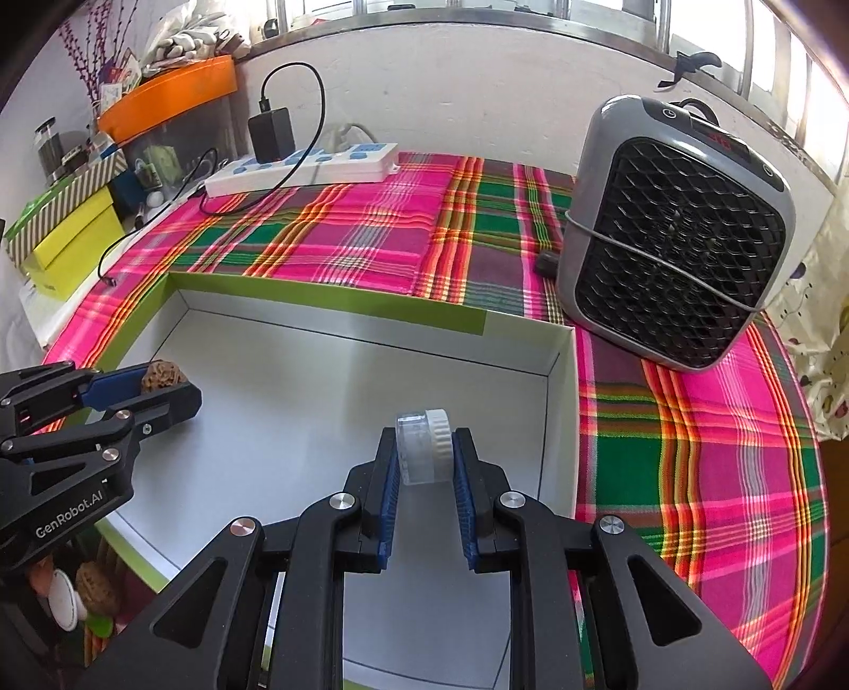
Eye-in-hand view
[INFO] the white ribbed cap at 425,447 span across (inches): 0.7
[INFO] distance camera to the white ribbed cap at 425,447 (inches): 4.1
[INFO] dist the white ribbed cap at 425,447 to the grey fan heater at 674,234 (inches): 5.3
